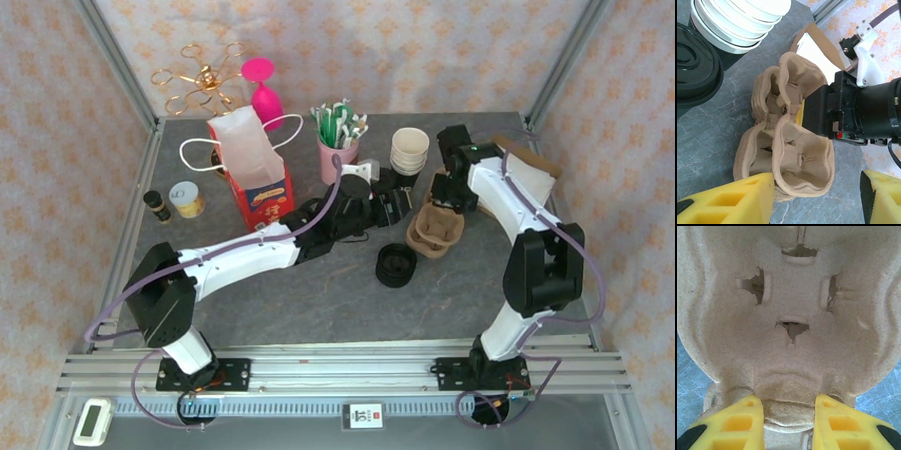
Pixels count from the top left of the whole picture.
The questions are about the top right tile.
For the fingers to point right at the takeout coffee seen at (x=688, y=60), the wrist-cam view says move up.
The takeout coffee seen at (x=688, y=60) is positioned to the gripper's left.
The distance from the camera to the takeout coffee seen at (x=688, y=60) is 6.6in.
